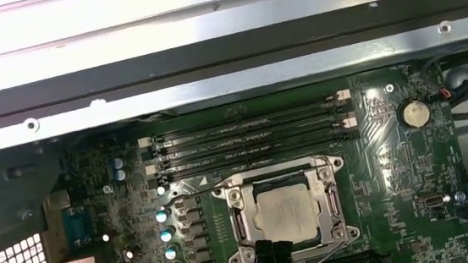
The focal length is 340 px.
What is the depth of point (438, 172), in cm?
25.9
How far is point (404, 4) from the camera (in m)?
0.108
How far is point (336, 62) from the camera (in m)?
0.109
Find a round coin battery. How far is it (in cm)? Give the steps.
Position in the image: (415, 113)
Opposite edges: (397, 113), (430, 113)
Size in pixels = 430 - 397 = 33 px
Real size ≈ 2.4 cm
Distance = focal length · real size / size in pixels = 340 · 2.4 / 33 = 24.7 cm
